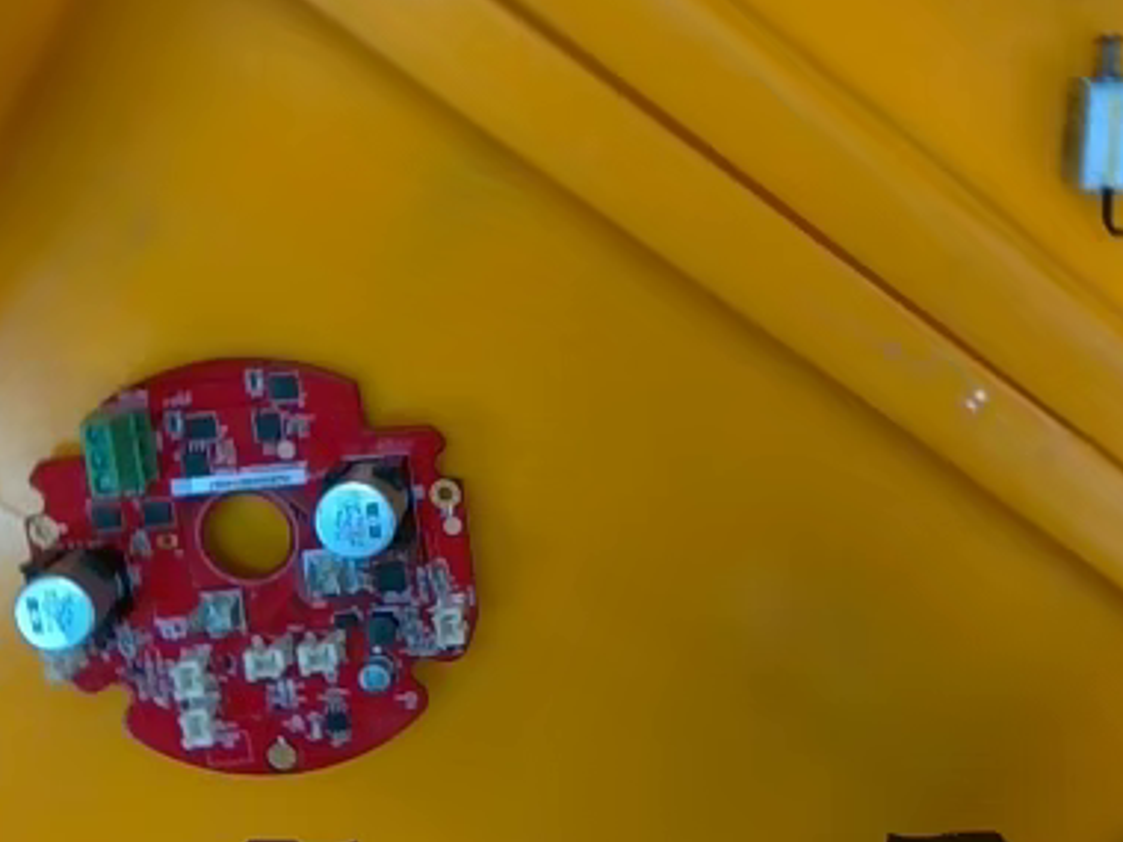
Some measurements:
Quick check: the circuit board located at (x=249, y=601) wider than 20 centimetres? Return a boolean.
false
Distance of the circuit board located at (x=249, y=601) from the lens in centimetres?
24.2 centimetres
